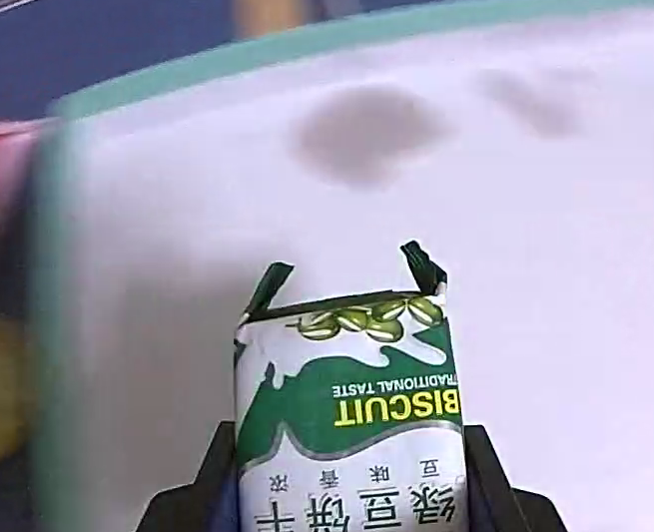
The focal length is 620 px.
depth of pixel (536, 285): About 19.5cm.
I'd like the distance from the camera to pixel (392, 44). About 22.7cm.
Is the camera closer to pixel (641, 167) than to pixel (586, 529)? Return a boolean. False
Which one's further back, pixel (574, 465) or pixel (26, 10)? Pixel (26, 10).
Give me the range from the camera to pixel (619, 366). About 18.0cm.
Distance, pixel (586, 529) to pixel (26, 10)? About 36.3cm.
